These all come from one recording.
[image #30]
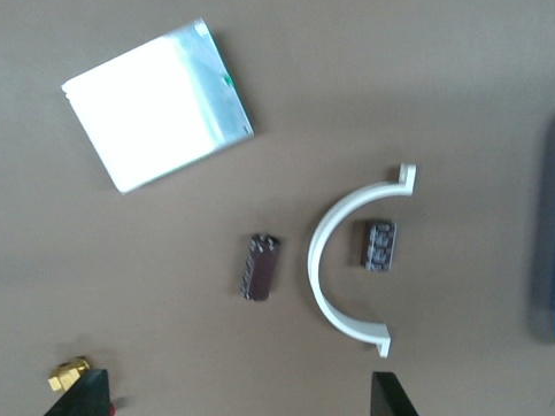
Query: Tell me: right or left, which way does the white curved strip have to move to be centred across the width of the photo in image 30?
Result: left
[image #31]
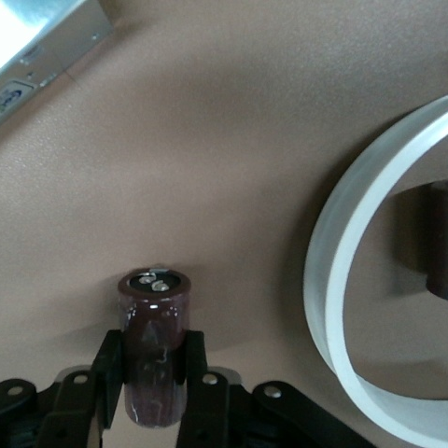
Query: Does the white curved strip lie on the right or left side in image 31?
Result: right
